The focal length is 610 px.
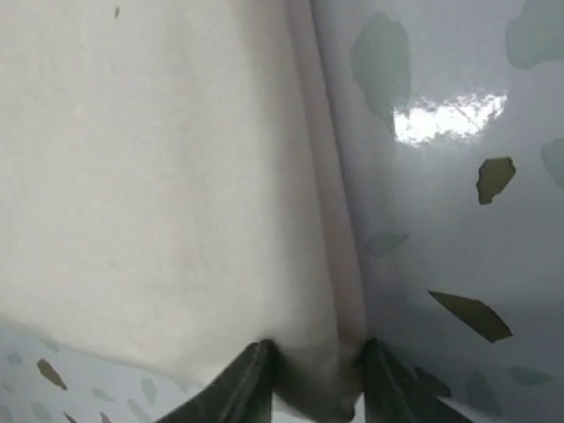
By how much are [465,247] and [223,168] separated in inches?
2.02

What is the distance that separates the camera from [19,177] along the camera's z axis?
0.180 m

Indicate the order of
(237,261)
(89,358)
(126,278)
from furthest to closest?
(89,358)
(126,278)
(237,261)

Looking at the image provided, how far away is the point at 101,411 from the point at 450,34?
0.737 ft

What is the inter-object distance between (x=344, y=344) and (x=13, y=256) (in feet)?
0.397

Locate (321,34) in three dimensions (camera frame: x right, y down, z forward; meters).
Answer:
(0.008, -0.033, 0.119)

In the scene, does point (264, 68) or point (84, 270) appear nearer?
point (264, 68)

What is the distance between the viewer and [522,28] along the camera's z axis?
0.317ft

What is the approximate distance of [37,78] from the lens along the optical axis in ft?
0.509

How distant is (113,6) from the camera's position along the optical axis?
0.129m

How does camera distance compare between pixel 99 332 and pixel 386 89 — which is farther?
pixel 99 332

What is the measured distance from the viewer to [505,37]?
0.099 metres

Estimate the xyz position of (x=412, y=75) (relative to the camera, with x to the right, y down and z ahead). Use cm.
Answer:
(2.4, -2.4, 11.1)

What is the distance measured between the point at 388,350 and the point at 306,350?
0.020 meters

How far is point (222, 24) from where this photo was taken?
0.113 m

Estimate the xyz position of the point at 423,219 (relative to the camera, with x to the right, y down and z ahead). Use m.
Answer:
(0.029, 0.002, 0.122)

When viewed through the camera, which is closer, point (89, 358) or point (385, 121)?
point (385, 121)

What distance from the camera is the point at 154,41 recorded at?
0.125 meters

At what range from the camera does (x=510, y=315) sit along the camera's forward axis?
0.389 ft

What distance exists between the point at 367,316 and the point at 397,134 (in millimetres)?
47

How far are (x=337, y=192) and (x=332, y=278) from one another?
19mm

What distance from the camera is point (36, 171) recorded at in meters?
0.173

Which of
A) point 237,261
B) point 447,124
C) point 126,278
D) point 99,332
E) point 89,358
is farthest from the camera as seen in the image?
point 89,358
